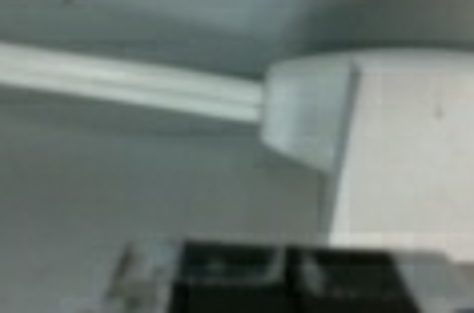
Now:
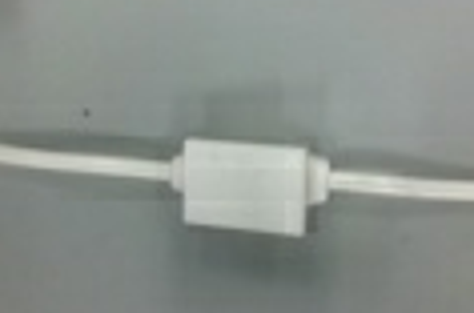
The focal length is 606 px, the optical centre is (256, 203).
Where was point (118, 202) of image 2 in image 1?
[136, 186]
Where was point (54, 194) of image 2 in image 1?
[2, 162]
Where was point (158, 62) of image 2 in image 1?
out of view
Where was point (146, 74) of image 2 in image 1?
out of view
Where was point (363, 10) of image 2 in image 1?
out of view
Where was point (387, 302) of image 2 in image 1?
out of view
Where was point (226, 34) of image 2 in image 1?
out of view
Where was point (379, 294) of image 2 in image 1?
out of view
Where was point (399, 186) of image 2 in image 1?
out of view
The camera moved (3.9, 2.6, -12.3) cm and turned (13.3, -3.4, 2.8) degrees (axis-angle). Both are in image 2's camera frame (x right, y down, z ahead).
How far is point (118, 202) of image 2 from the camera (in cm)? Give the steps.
Match in image 1: (136, 186)
Lens distortion: small
Without the rotation = (136, 186) rotated by (-13.3, 3.4, -2.8) degrees = (174, 333)
Disparity in y = 333 - 202 = 131 px
Pixels from centre = 333 - 203 = 130 px
Depth = (focal length * move down - pixels from centre * move ahead) / disparity = (606 * 2.6 - 130 * (-12.3)) / 131 = (1575.6 - (-1599)) / 131 = 3174.6 / 131 = 24.2 cm
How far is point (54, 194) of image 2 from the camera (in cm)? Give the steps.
Match in image 1: (2, 162)
Lens distortion: small
Without the rotation = (2, 162) rotated by (-13.3, 3.4, -2.8) degrees = (42, 315)
Disparity in y = 315 - 194 = 121 px
Pixels from centre = 315 - 203 = 112 px
Depth = (focal length * move down - pixels from centre * move ahead) / disparity = (606 * 2.6 - 112 * (-12.3)) / 121 = (1575.6 - (-1377.6)) / 121 = 2953.2 / 121 = 24.4 cm
